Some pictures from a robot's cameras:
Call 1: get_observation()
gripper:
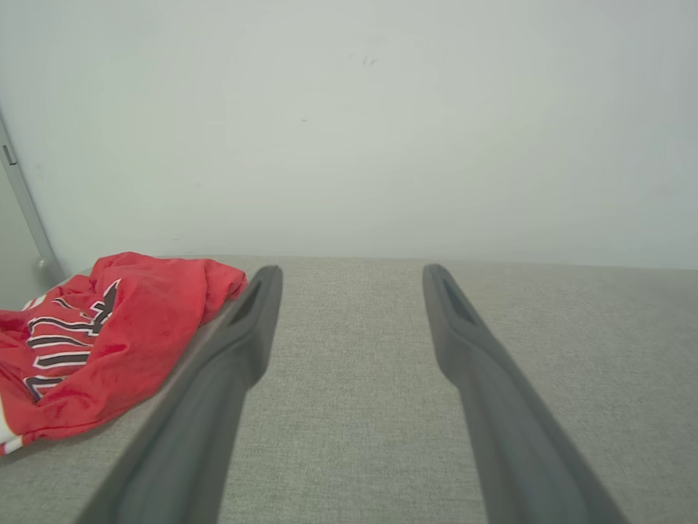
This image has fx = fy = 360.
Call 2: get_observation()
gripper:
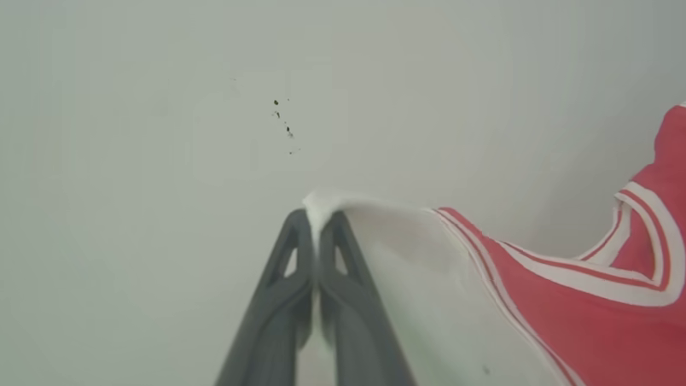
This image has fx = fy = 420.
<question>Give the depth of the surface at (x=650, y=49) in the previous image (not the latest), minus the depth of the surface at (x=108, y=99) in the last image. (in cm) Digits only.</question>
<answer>12</answer>
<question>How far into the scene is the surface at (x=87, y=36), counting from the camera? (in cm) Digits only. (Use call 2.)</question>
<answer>38</answer>
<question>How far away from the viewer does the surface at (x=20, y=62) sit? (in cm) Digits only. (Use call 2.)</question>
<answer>37</answer>
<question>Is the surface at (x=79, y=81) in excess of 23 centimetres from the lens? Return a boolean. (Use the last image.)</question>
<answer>true</answer>
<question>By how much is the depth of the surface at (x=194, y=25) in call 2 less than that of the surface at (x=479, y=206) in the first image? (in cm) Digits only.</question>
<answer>25</answer>
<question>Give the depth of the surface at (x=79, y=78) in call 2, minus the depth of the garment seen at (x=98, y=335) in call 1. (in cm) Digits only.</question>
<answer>11</answer>
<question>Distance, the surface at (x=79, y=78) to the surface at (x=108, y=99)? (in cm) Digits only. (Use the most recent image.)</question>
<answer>3</answer>
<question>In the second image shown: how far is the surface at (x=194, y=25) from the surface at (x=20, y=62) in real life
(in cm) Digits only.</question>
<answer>16</answer>
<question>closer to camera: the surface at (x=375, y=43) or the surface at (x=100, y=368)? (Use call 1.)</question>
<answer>surface at (x=100, y=368)</answer>
